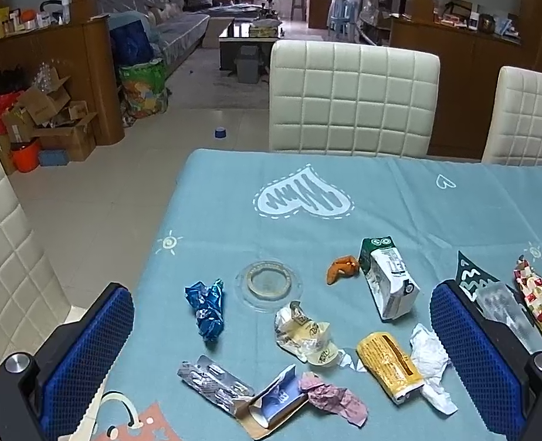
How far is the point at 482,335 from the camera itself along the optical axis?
0.08 meters

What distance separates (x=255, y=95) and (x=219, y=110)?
0.41 meters

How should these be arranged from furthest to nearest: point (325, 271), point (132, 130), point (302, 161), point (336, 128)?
point (132, 130) > point (336, 128) > point (302, 161) > point (325, 271)

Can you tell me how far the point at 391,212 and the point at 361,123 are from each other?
30.7 cm

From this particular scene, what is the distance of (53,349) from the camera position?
0.252 feet

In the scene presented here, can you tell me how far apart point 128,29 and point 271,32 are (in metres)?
1.38

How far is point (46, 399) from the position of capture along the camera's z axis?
63 millimetres

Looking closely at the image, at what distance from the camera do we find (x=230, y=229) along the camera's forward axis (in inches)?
21.57

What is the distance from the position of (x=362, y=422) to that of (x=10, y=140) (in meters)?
2.52

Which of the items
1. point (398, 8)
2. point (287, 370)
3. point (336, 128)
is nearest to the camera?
point (287, 370)

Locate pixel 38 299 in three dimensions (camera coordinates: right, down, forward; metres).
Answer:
(-0.487, 0.175, 0.636)

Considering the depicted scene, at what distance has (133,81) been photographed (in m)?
2.41

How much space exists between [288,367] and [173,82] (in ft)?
11.07

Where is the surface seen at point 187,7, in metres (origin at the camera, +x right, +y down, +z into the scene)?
(-1.333, -3.261, 4.827)

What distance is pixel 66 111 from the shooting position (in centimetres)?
199.8

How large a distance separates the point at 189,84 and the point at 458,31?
2.38 m

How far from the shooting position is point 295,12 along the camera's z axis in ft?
17.56

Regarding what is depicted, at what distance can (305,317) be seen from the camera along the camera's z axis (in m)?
0.39

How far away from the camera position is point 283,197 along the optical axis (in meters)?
0.61

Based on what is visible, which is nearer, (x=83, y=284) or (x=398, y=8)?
(x=83, y=284)

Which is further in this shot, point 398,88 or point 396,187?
point 398,88

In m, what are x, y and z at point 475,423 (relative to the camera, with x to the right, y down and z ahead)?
(0.219, 0.229, 0.306)

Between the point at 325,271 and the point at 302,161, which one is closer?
the point at 325,271
